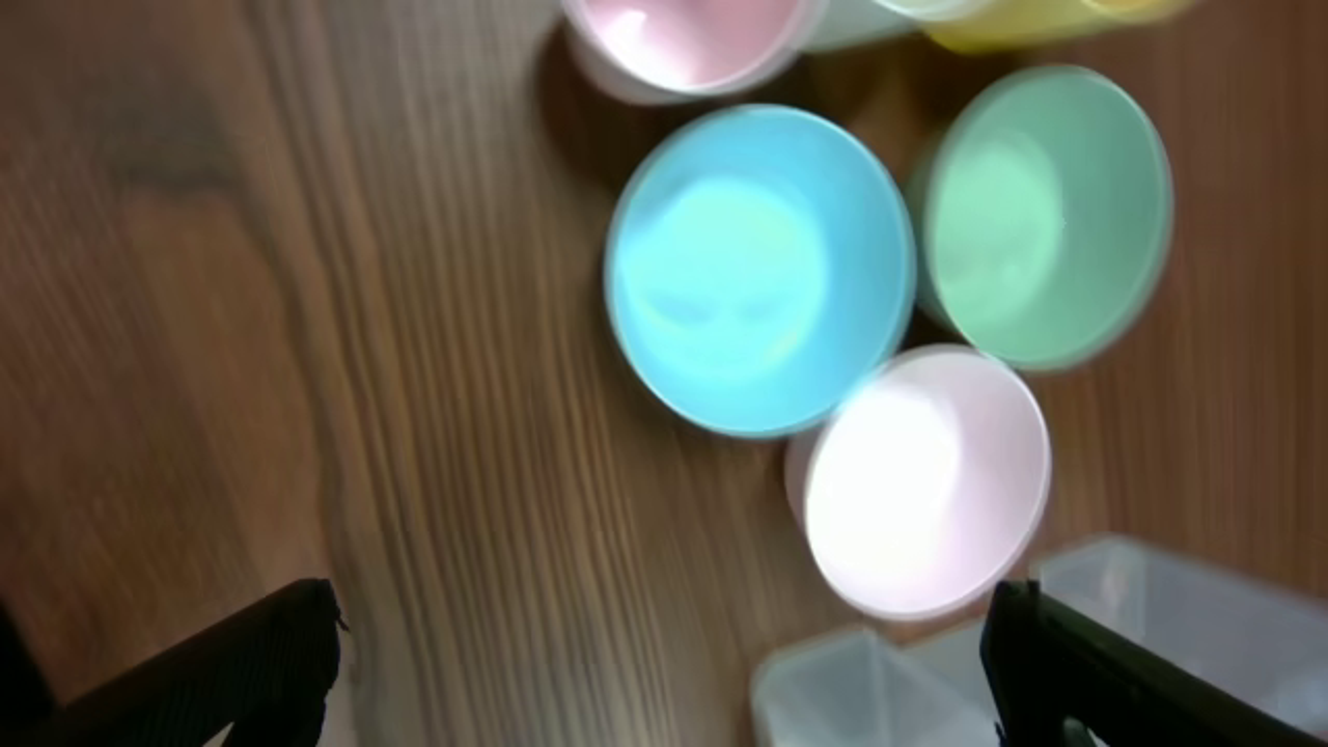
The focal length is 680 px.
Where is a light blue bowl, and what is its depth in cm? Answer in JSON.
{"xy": [758, 266], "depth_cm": 29.3}
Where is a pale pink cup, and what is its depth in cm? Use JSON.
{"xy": [660, 50], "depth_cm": 26.5}
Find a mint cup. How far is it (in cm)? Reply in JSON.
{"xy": [1040, 189], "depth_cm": 32.3}
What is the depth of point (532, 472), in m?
0.28
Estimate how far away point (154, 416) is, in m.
0.25
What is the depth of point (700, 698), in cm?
32.7
